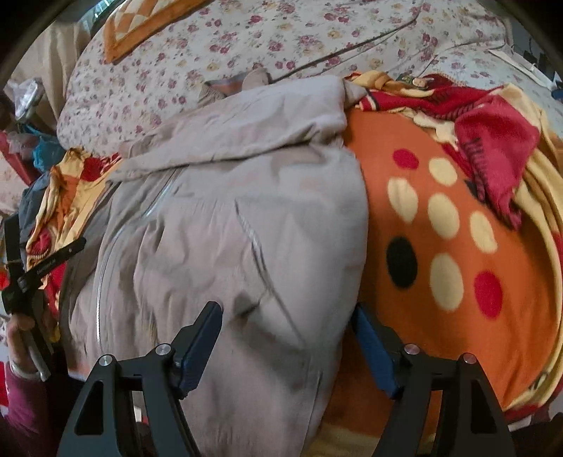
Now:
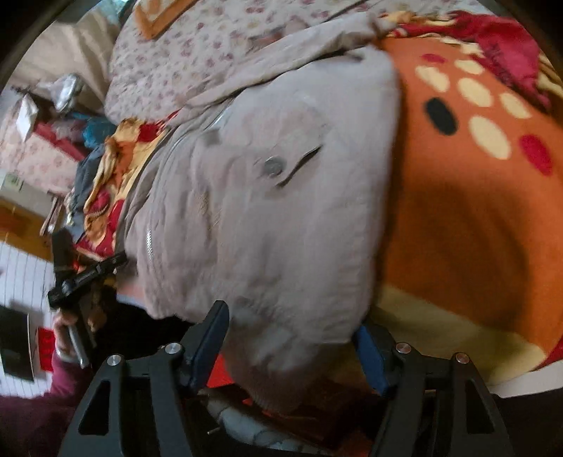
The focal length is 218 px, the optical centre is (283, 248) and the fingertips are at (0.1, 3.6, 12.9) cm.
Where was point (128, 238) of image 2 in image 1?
[73, 320]
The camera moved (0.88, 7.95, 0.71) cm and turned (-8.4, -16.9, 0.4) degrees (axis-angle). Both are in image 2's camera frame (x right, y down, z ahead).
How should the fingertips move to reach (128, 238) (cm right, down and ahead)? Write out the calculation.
Same point in image 1: (73, 320)
Lens distortion: too large to triangulate
Estimated depth ≈ 25.5 cm
Right of the camera ≈ -22.2 cm
Down from the camera ≈ -1.5 cm
From the fingertips = (right, down, depth) − fingertips = (-22.2, -1.5, 25.5) − (0.1, 3.6, 12.9) = (-22.3, -5.1, 12.6) cm
Would closing now pinch that exact spot? no
